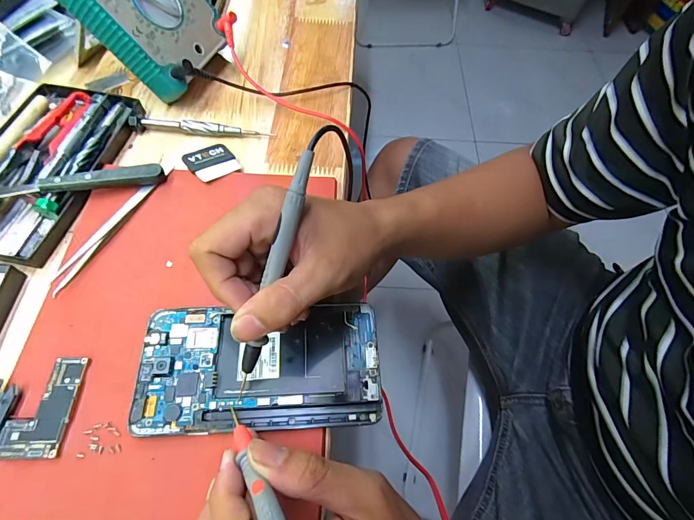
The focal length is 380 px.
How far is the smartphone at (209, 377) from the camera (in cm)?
24.0
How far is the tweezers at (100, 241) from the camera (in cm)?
28.1
